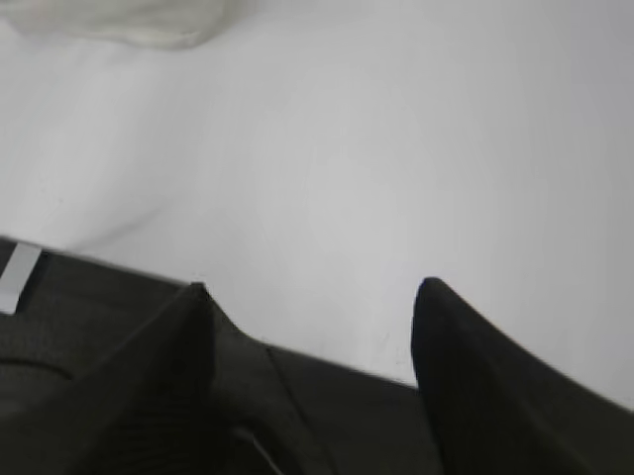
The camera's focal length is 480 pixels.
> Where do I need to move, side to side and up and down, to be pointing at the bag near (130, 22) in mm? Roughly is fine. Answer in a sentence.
Before approaching the bag near (130, 22), the arm must first move 135 millimeters left and 56 millimeters up.
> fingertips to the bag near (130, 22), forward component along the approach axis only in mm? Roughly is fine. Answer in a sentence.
The forward distance from the fingertips along the tool axis to the bag near (130, 22) is 308 millimeters.
